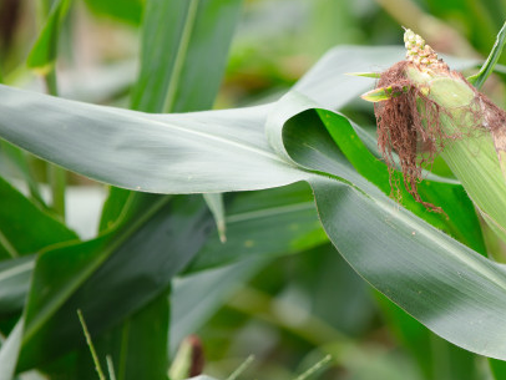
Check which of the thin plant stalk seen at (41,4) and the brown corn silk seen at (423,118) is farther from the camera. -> I'd go with the thin plant stalk.
